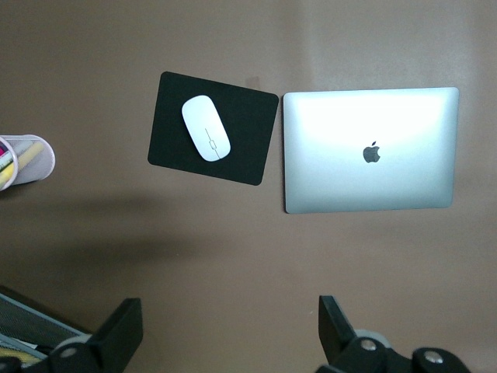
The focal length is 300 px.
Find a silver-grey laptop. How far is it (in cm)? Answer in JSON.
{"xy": [365, 151], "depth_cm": 52.6}
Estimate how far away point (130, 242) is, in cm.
55.6
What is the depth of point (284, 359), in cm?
59.7
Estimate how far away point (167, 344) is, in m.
0.590
